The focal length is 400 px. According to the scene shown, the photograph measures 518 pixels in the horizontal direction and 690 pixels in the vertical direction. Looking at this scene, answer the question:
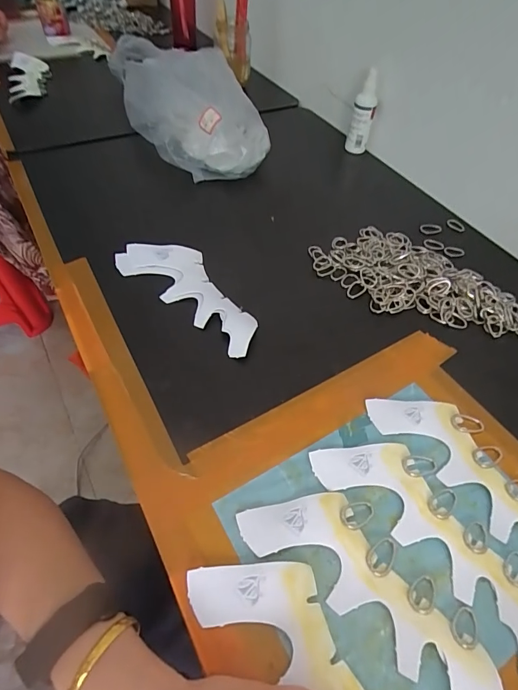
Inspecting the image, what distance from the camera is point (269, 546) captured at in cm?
31.9

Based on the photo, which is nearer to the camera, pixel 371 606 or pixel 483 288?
pixel 371 606

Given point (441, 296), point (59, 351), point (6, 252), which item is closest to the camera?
point (441, 296)

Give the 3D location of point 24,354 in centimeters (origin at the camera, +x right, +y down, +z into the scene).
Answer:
(-74.8, 3.0, 127.0)

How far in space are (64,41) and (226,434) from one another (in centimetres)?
101.6

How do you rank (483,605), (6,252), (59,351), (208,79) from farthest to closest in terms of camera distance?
1. (59,351)
2. (6,252)
3. (208,79)
4. (483,605)

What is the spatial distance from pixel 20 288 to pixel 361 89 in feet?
3.485

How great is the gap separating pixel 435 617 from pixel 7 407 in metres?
1.212

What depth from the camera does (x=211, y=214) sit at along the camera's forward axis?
2.247 ft

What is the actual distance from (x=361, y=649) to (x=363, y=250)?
44.2 cm

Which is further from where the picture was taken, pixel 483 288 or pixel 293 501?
pixel 483 288

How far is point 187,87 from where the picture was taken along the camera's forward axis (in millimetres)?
590

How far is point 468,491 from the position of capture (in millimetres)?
362

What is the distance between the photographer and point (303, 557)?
0.321 m

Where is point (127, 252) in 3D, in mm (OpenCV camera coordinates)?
(-171, -120, 518)

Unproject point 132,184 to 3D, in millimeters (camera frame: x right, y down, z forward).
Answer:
(-211, -268, 664)

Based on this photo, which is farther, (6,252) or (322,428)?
(6,252)

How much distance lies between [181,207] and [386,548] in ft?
1.881

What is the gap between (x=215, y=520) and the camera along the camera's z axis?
1.100 feet

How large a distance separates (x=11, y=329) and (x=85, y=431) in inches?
18.09

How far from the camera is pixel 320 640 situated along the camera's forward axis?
0.935 feet

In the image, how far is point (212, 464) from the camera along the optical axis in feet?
1.190

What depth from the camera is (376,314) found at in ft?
1.624
